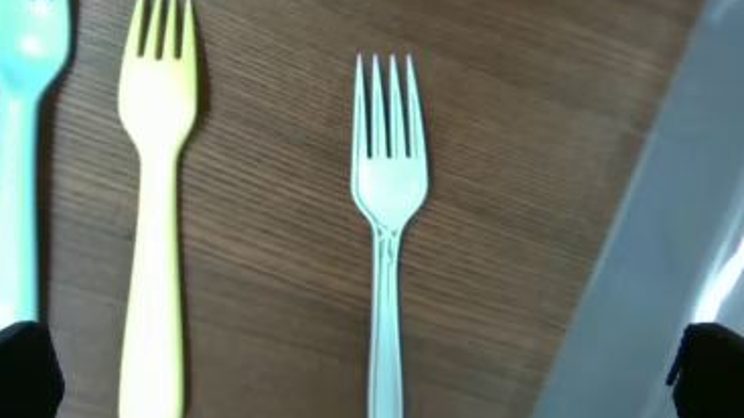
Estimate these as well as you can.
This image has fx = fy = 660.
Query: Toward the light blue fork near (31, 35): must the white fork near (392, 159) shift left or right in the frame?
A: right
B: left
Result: B: left
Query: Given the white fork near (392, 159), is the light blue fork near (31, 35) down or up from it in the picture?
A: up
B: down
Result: A: up
